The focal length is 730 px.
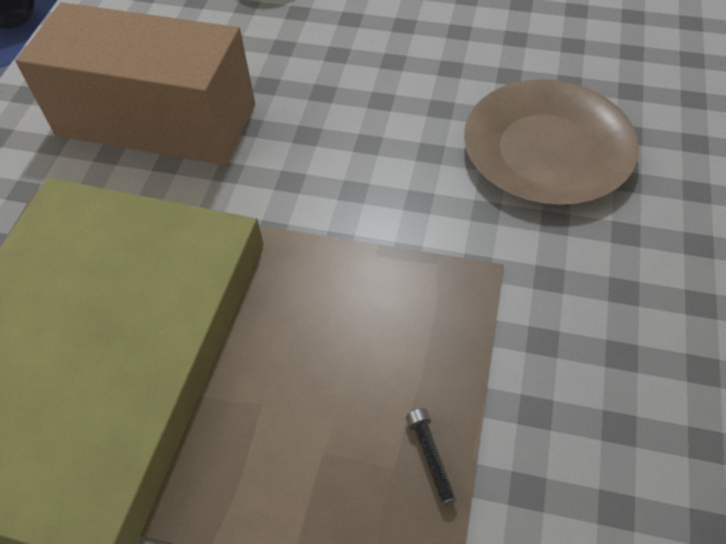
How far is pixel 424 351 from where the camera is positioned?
1.709 ft

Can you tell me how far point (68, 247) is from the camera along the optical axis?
1.774ft

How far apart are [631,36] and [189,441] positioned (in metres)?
0.557

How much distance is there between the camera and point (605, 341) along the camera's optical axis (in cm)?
52.4

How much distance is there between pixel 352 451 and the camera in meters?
0.481

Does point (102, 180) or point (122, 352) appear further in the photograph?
point (102, 180)

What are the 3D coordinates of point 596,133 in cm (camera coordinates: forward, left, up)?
(63.0, -20.2, 12.0)

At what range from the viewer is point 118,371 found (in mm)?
482

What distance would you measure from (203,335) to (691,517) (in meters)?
0.335

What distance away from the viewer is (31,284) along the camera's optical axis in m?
0.523

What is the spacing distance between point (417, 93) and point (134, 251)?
29.9 cm

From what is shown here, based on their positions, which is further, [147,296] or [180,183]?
[180,183]

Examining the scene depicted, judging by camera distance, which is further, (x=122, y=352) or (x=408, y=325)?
(x=408, y=325)

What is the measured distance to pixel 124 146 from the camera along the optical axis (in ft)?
2.113

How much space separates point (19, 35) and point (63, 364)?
172.3 cm

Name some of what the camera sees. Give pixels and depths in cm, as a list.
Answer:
- bolt (431, 453): 46.7 cm
- box (141, 81): 56.9 cm
- plate (551, 141): 62.9 cm

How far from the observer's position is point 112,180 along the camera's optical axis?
2.052 feet

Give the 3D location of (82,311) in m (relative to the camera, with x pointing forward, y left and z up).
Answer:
(0.509, 0.197, -0.028)
